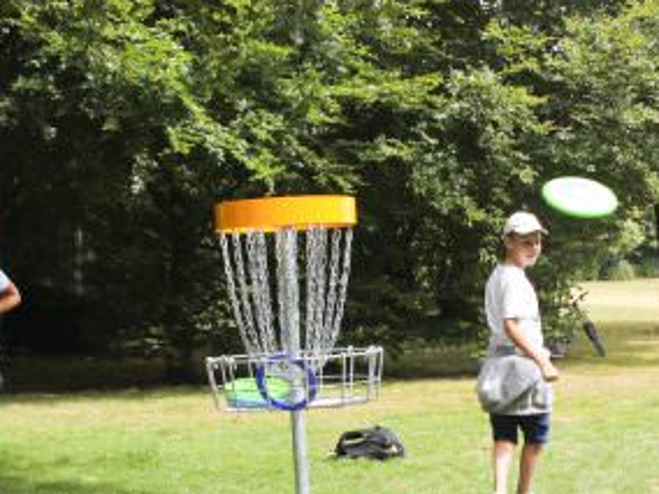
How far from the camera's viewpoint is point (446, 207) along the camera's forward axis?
1961 centimetres

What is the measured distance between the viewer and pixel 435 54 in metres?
21.2

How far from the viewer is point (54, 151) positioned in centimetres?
2072

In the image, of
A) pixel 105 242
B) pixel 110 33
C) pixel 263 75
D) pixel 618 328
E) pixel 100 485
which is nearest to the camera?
pixel 100 485

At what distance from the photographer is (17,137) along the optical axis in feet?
67.8

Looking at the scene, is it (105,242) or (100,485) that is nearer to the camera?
(100,485)

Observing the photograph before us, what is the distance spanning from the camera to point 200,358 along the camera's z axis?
2168cm

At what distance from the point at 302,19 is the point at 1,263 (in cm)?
1018

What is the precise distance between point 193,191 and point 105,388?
11.6 ft

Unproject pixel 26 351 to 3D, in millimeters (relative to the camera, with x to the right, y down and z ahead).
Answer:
(-6524, 2279, 29075)

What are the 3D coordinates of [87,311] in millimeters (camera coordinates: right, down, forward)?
(-4389, 1197, 24403)

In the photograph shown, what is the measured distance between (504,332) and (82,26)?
526cm

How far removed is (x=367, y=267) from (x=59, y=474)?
11226mm

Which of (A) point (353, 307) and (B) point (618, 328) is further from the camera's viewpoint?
(B) point (618, 328)

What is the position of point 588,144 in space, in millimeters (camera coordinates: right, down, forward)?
(4150, -1634, 21086)

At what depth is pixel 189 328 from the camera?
2079 centimetres

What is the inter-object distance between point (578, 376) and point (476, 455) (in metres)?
9.30

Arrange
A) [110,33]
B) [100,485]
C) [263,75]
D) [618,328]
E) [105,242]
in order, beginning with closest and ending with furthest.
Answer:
[100,485] → [110,33] → [263,75] → [105,242] → [618,328]

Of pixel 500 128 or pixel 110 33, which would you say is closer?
pixel 110 33

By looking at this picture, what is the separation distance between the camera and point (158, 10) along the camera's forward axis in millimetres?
19372

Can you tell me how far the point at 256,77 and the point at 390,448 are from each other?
8.10 meters

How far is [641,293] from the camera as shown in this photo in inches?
2282

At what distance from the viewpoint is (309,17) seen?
56.2ft
